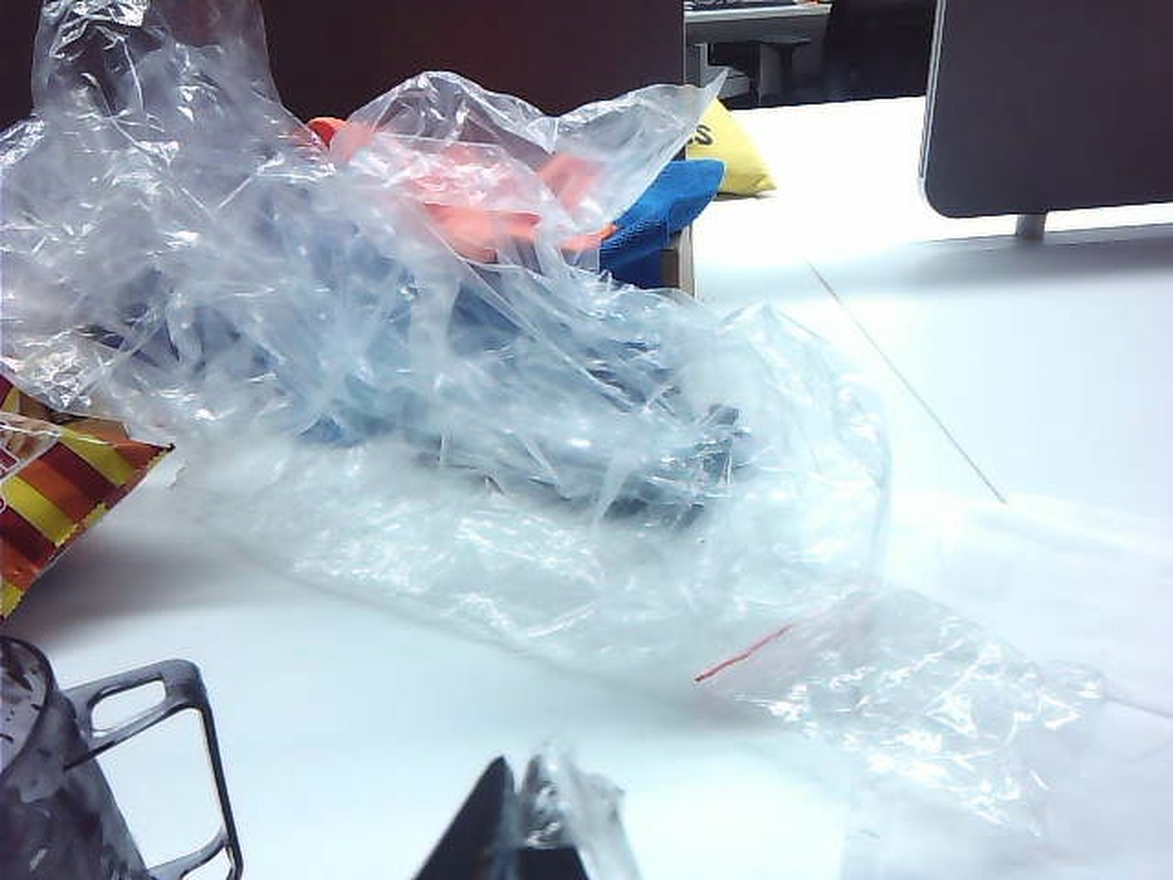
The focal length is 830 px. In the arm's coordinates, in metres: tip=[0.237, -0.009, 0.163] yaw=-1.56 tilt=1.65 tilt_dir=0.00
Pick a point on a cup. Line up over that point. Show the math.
Cup: pixel (46, 787)
Where the gripper would land: below the picture
Error right in the picture ≈ -0.115 m
Error up in the picture ≈ 0.054 m
Picture right, in the arm's axes = (cos(yaw), sin(yaw)) = (cos(-1.56), sin(-1.56)) = (0.011, -1.000)
Picture up, in the arm's axes = (-sin(yaw), cos(yaw)) = (1.000, 0.011)
Move = error right · picture right + error up · picture up = -0.115 · (0.011, -1.000) + 0.054 · (1.000, 0.011) = (0.053, 0.116) m
Goal = tip + move = (0.237, -0.009) + (0.053, 0.116) = (0.290, 0.107) m
Length of the move = √(0.053² + 0.116²) = 0.128 m
Lined up before moving (within 0.02 m)? 0.128 ≥ 0.02, so no
